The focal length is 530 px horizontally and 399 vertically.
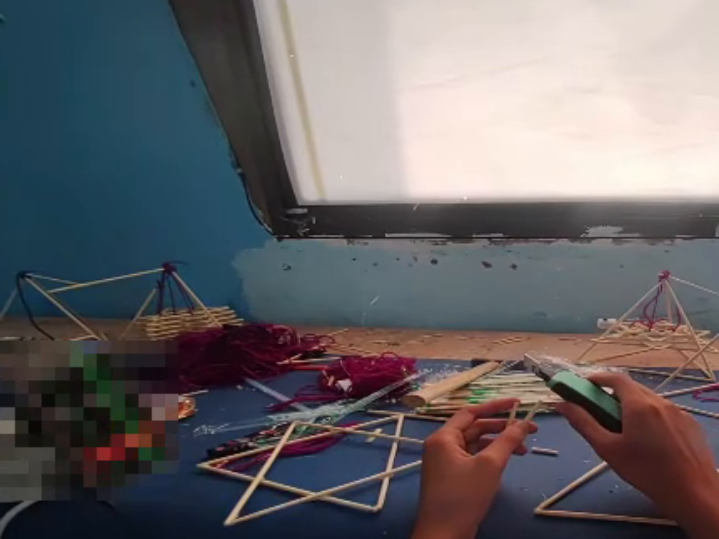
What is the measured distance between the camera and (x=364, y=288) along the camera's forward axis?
1.051m

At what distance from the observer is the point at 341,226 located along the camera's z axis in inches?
41.17

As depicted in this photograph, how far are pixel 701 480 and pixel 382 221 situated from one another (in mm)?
817

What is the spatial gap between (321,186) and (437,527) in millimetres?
841

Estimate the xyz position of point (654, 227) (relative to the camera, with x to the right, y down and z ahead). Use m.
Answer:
(0.466, -0.104, 0.795)

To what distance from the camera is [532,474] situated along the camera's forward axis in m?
0.403

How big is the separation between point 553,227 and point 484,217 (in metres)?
0.120

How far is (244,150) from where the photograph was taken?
1.091 m

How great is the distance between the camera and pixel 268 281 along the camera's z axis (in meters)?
1.167

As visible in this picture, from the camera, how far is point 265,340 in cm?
83.7

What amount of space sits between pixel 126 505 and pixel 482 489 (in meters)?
0.290

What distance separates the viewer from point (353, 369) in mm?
680

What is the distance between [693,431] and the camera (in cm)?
30.7

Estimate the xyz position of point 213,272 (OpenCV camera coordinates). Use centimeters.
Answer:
(-27.2, 1.6, 123.0)

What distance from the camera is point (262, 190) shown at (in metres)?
1.091

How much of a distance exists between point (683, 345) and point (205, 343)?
65.4cm

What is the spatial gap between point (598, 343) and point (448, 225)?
408 millimetres

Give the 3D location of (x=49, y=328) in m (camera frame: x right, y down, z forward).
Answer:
(-0.487, 0.143, 1.088)
